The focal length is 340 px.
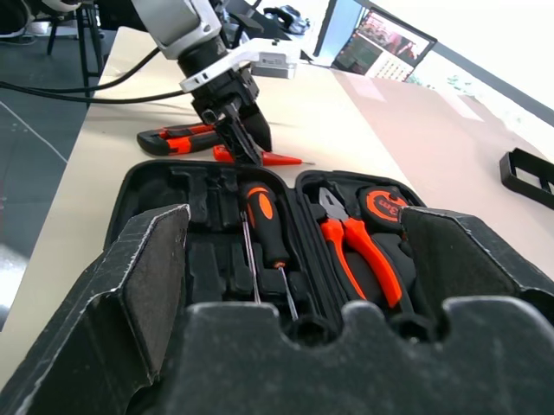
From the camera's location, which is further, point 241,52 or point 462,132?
point 462,132

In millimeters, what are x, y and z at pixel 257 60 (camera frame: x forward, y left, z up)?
(301, 14, 128)

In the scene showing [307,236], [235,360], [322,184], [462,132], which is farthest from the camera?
[462,132]

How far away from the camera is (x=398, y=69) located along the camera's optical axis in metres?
0.92

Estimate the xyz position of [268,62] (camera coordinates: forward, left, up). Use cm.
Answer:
(30.2, 0.4, 12.7)

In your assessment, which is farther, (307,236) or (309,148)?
(309,148)

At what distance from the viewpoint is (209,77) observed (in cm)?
30.0

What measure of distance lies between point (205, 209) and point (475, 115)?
69.4 cm

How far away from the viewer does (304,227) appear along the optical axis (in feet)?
0.93

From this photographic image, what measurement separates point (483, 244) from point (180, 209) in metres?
0.07

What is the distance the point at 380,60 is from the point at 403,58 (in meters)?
0.08

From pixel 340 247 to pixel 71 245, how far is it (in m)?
0.20

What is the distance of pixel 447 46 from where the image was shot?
96.5 centimetres

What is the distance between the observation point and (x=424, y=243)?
89 mm

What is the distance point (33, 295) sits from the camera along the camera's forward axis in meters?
0.22

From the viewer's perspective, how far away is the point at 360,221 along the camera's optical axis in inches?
11.88

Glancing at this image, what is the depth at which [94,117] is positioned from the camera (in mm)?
373

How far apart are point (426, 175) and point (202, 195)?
32.5 centimetres

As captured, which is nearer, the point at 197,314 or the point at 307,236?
the point at 197,314

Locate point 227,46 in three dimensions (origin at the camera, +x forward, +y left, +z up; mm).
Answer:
(354, 48, 165)

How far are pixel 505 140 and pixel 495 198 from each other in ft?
0.85

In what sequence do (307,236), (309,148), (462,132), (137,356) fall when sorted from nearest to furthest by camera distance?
(137,356)
(307,236)
(309,148)
(462,132)

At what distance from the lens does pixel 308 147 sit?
1.436ft
